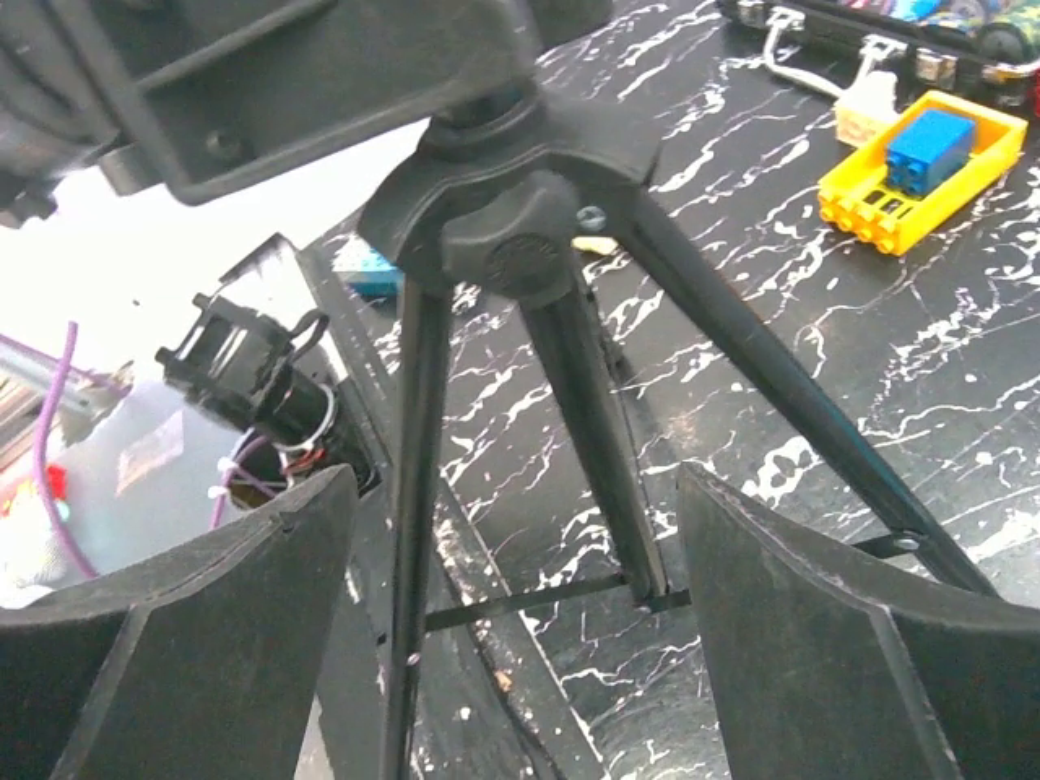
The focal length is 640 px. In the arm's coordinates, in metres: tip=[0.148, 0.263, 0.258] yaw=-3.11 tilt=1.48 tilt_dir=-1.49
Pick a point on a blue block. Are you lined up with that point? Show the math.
Blue block: pixel (930, 150)
Where the gripper would land if lowered straight down: (718, 674)
Offset right in the image ≈ 0.188 m
Offset up in the image ≈ 0.284 m
Image right, in the arm's axes = (cos(yaw), sin(yaw)) = (cos(-3.11), sin(-3.11)) = (-1.000, -0.032)
Image up, in the arm's axes = (-sin(yaw), cos(yaw)) = (0.032, -1.000)
Move = offset right × image right + offset up × image up = 0.188 × (-1.000, -0.032) + 0.284 × (0.032, -1.000) = (-0.179, -0.290) m
New position = tip + move = (0.148, 0.263) + (-0.179, -0.290) = (-0.031, -0.027) m
Length of the move = √((-0.179)² + (-0.290)²) = 0.341 m
Lined up (within 0.02 m)? 0.341 ≥ 0.02, so no
